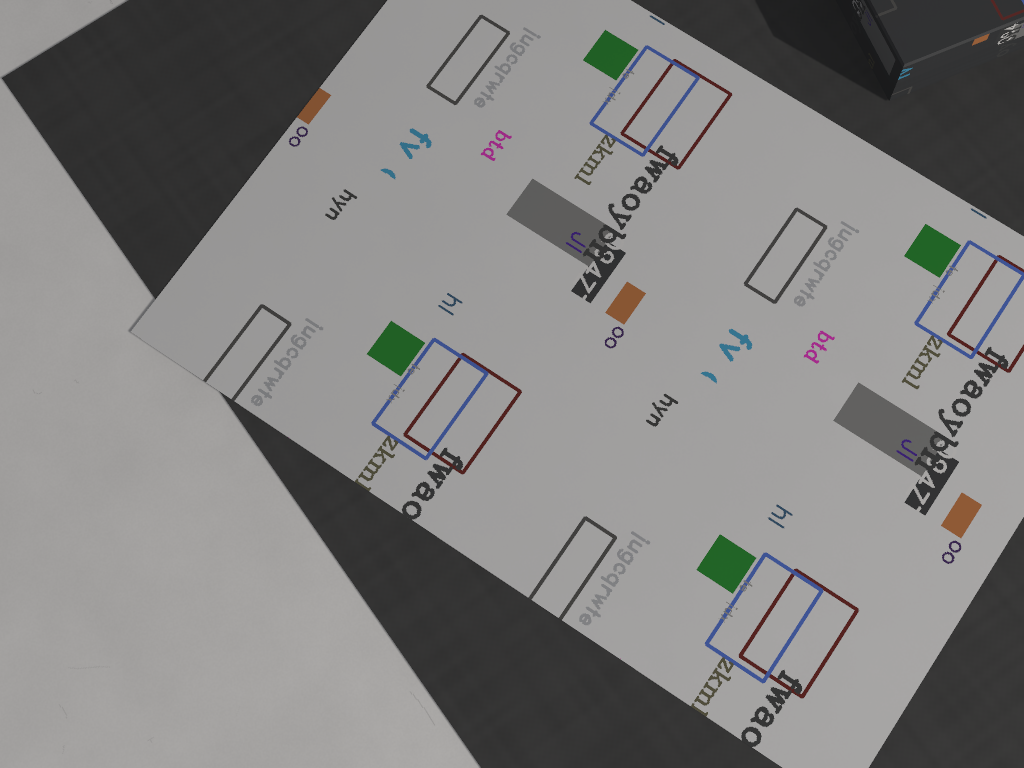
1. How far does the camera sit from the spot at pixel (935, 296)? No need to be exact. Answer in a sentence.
The camera is separated from the spot at pixel (935, 296) by 710 mm.
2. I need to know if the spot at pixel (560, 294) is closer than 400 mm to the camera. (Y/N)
N
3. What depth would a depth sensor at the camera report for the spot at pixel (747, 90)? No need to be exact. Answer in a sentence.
The distance from the camera to the spot at pixel (747, 90) is 734 mm.
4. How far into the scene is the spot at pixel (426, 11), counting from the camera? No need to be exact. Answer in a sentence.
The camera depth at the spot at pixel (426, 11) is 744 mm.
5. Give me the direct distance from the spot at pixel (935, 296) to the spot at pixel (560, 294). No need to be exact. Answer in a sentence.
The straight-line distance between the spot at pixel (935, 296) and the spot at pixel (560, 294) is 134 mm.
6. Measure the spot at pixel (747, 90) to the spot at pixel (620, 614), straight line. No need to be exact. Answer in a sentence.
The direct distance between the spot at pixel (747, 90) and the spot at pixel (620, 614) works out to 202 mm.
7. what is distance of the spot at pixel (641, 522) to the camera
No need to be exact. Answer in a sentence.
The estimated depth of the spot at pixel (641, 522) from the camera is 686 mm.
